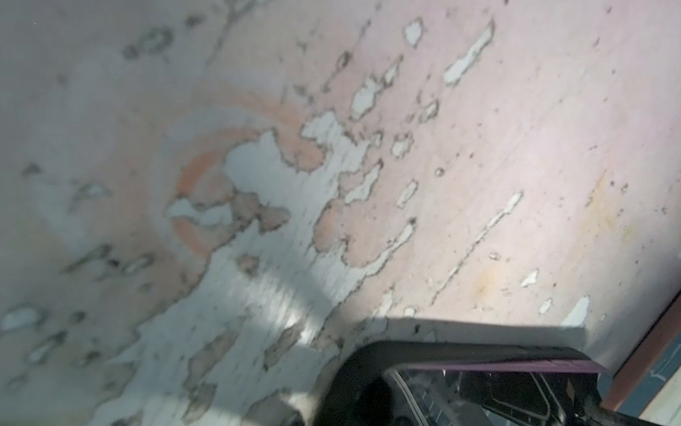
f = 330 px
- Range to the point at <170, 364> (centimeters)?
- 6.7 cm
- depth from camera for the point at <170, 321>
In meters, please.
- 0.065 m
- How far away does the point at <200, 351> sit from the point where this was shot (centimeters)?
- 6.9 cm
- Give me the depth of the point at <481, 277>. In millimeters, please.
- 106 mm
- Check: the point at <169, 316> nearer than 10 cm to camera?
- Yes
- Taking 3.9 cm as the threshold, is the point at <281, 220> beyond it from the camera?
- Yes
